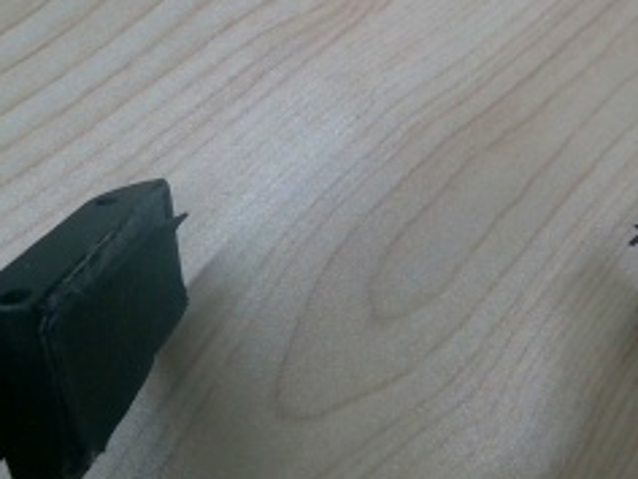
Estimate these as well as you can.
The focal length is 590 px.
pixel (477, 150) depth: 110 mm
camera depth of pixel (420, 198): 107 mm
measured depth of pixel (450, 36): 121 mm
straight-line distance pixel (263, 423) to pixel (450, 36): 85 mm
camera range to pixel (447, 212): 105 mm
